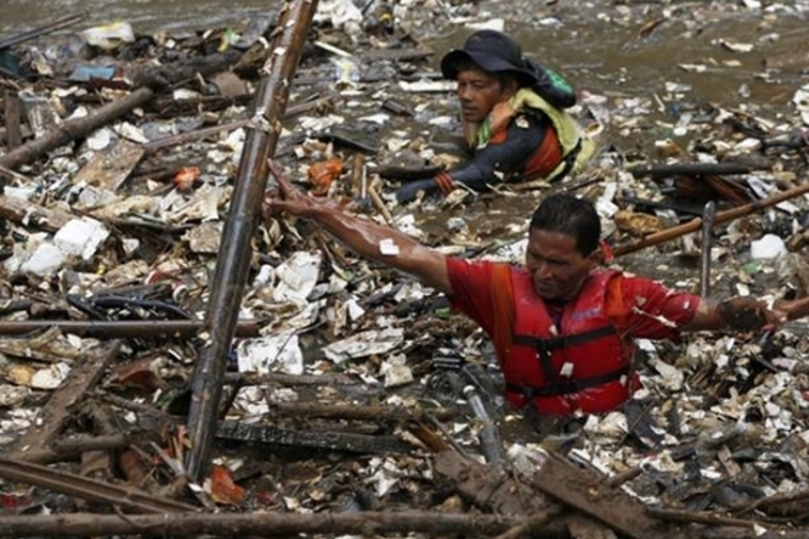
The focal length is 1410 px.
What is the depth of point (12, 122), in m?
9.719
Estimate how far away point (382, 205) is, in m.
8.883
